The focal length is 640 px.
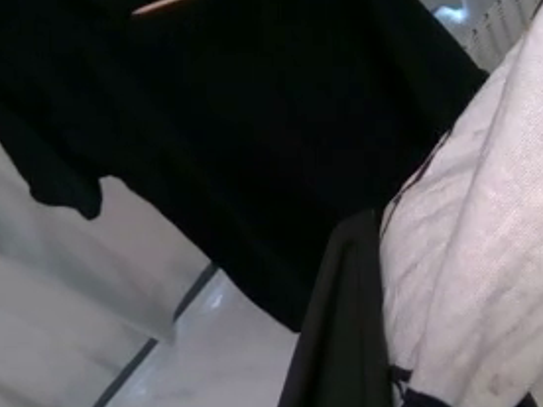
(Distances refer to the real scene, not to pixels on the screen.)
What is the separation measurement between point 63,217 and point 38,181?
713 millimetres

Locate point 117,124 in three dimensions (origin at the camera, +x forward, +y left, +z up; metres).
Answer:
(0.712, 0.163, 0.083)

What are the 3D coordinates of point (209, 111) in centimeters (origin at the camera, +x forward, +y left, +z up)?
(67.5, 6.1, 9.4)

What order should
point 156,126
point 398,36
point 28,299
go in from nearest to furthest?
1. point 398,36
2. point 156,126
3. point 28,299

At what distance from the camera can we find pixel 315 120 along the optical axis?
0.659 metres

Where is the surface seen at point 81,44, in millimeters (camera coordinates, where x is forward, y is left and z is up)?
(634, 177, 149)

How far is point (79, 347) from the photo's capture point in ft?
5.239

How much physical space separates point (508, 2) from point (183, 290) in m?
1.061

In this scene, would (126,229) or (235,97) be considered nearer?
(235,97)

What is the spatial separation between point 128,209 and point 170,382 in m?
0.443

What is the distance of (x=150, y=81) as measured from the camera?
2.152 feet

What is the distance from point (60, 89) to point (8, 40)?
0.210ft

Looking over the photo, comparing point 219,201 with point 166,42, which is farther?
point 219,201

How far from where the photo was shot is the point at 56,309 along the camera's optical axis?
4.983 ft

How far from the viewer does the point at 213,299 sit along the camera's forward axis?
1687 mm

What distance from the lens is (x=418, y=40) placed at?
0.581m

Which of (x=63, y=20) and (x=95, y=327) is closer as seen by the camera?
(x=63, y=20)

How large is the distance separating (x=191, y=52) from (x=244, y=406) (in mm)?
1002

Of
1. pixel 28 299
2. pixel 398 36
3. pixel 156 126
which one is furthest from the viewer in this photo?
pixel 28 299

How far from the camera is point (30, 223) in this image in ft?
4.618

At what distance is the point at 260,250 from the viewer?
0.832 metres

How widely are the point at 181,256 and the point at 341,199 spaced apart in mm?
988

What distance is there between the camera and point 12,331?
1474 mm
